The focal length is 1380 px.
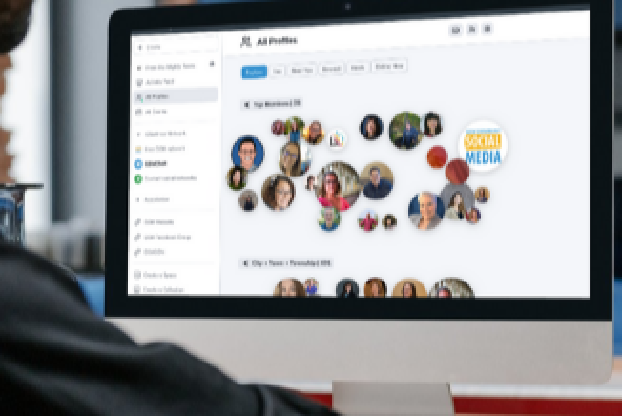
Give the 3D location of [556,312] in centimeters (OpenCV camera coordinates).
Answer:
(21, 9, 116)

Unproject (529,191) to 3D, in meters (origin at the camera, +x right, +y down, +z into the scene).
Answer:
(0.19, -0.01, 1.18)

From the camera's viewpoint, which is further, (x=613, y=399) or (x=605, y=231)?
(x=613, y=399)

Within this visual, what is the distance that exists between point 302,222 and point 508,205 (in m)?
0.19

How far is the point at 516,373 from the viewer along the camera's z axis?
1.16 metres

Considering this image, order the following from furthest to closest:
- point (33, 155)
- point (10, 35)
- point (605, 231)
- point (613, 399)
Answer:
point (33, 155) → point (613, 399) → point (605, 231) → point (10, 35)

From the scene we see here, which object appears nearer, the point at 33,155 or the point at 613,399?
the point at 613,399

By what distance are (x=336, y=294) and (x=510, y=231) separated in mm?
164

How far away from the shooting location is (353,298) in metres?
1.21

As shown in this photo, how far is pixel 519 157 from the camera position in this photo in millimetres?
1186

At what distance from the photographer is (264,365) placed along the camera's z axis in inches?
48.0

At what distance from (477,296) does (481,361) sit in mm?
57

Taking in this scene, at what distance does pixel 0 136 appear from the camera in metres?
5.92

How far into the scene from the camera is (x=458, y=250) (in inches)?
46.9

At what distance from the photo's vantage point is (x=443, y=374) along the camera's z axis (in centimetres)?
118

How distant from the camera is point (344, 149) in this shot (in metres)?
1.23

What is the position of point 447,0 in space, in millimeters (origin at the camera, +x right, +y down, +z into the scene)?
(118, -180, 1207)

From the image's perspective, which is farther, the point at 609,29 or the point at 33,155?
the point at 33,155

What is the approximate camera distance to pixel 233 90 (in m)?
1.26

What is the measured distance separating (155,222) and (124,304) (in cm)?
8

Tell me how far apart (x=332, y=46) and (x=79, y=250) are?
5164 mm

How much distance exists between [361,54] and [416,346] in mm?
263

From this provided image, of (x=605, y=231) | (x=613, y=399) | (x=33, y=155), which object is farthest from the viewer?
(x=33, y=155)
